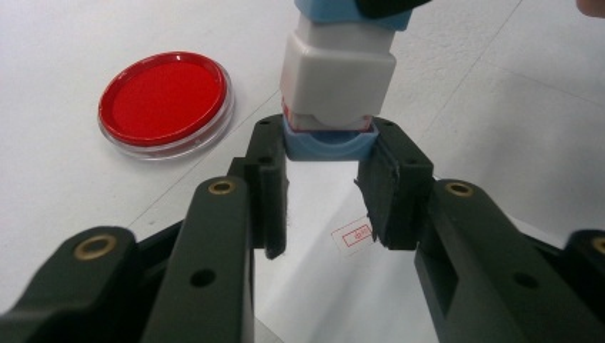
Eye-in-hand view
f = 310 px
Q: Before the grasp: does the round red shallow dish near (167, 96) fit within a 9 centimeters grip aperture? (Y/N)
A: Y
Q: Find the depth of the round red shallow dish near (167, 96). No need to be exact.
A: 19 centimeters
